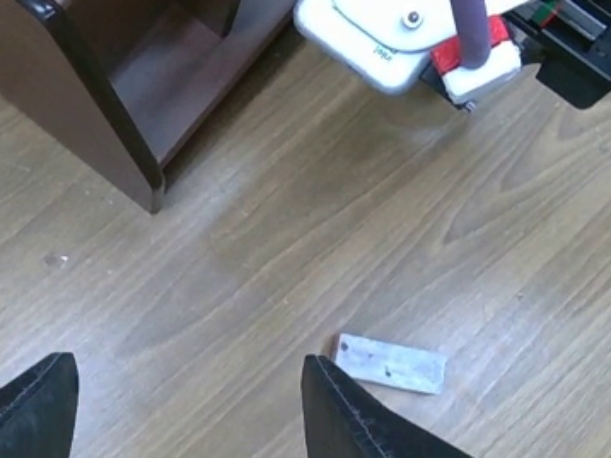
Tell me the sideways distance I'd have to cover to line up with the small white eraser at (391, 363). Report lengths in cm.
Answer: Right by 9.2 cm.
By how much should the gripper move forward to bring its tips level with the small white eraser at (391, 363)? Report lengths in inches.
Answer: 3.9 in.
